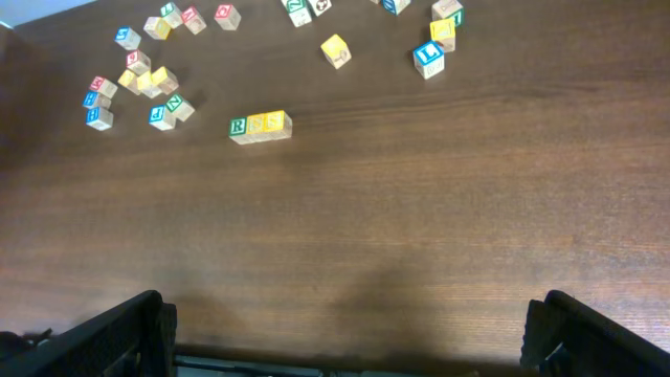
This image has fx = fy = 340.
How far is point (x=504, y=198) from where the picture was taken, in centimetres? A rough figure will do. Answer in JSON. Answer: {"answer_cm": 39}
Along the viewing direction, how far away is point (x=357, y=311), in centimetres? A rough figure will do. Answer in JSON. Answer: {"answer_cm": 41}
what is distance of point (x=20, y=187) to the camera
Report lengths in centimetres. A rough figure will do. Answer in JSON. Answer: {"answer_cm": 68}
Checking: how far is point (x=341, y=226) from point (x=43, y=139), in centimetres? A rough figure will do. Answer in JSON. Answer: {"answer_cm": 69}
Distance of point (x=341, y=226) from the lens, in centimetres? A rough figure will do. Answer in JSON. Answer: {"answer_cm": 45}
